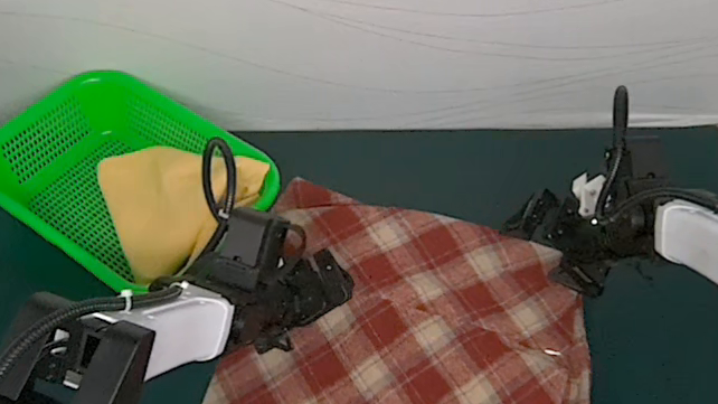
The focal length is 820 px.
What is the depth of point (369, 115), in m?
1.25
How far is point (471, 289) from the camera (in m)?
1.05
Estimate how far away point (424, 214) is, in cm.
110.6
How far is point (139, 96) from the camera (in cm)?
118.4
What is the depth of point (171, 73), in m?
1.20
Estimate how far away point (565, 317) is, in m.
1.03
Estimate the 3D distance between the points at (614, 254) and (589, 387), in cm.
16.4
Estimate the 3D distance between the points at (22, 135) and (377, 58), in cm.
50.6
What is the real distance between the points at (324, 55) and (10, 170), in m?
0.47
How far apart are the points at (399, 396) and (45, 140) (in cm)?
61.6
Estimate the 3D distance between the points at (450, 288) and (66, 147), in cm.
59.2
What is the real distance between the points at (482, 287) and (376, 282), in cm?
13.9
